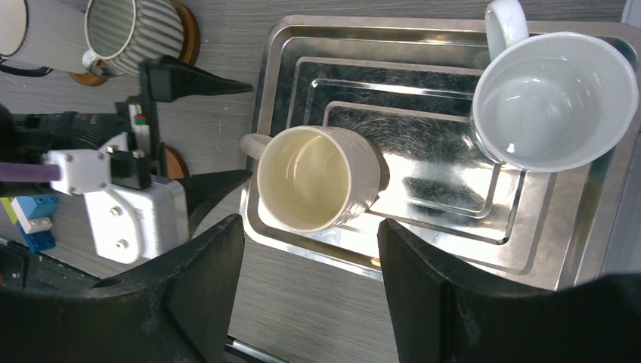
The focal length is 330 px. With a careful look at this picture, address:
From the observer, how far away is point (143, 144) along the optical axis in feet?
0.68

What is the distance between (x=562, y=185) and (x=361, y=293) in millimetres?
214

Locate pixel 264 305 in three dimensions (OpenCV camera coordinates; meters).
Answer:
(-0.065, 0.148, 0.403)

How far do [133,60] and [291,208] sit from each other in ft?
0.83

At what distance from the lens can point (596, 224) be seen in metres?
0.27

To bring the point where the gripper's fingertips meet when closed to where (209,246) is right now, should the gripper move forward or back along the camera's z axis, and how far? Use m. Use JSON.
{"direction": "back", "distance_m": 0.044}

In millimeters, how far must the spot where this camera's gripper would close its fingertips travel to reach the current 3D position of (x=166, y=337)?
84

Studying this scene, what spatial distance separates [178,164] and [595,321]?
44.8cm

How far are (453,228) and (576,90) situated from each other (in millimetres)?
147

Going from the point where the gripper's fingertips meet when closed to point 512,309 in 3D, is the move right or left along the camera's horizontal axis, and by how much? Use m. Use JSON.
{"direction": "right", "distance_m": 0.032}

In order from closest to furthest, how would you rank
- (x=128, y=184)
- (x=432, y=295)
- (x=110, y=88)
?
(x=432, y=295) < (x=128, y=184) < (x=110, y=88)

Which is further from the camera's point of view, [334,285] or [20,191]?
[334,285]

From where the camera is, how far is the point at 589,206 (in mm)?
269

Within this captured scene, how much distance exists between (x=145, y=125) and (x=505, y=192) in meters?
0.30

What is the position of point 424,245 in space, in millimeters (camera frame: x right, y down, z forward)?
(35, 19, 106)

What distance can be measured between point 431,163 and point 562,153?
0.11m

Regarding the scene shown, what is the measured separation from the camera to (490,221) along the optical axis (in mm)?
301

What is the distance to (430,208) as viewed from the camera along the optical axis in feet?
1.05

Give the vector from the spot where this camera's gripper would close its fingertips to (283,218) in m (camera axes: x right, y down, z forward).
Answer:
(-0.026, 0.011, 0.139)

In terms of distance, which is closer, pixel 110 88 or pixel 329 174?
pixel 329 174

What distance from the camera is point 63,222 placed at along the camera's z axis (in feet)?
1.80

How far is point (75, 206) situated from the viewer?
0.53 meters

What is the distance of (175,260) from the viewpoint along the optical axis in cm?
9.3

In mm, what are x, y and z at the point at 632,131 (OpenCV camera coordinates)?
(244, -42, 251)

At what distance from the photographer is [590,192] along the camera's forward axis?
0.27m

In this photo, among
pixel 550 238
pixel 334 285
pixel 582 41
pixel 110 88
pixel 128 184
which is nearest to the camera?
pixel 128 184
